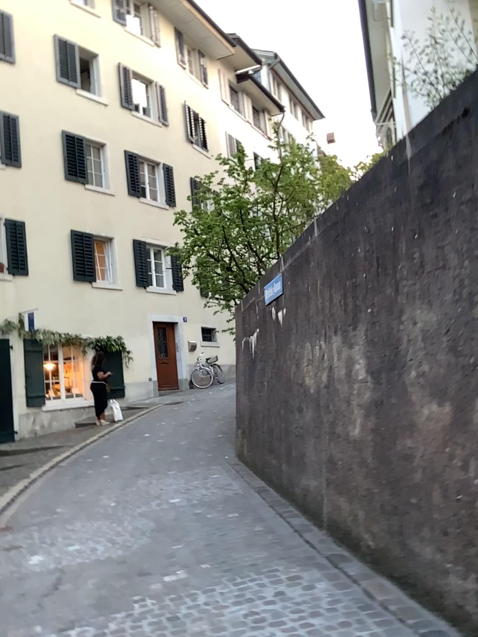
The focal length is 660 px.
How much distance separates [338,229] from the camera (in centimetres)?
484

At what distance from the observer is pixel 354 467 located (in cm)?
445

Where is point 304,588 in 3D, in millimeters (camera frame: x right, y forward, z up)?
(384, 3894, -1579)

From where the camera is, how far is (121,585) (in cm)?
437

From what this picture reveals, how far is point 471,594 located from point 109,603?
2.19 m

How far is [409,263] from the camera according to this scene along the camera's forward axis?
366cm

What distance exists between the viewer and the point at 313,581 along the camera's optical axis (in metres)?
3.97

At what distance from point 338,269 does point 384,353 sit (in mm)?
1029

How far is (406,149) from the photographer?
3700 millimetres

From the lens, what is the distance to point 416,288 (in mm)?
3580

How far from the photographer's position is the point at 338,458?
4.75 m

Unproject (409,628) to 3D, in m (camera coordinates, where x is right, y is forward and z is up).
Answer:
(0.82, 3.19, -1.49)

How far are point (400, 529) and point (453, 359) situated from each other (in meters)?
1.14

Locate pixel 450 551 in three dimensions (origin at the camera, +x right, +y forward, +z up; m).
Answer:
(1.01, 3.17, -1.12)

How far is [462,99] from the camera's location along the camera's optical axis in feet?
10.0
